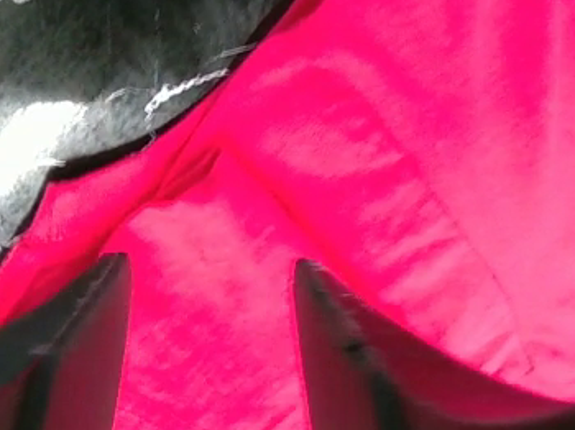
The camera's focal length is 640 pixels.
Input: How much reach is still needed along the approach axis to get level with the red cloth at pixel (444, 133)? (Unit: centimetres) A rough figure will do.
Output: ~7 cm
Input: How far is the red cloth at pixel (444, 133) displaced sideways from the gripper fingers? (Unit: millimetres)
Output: right by 78 mm
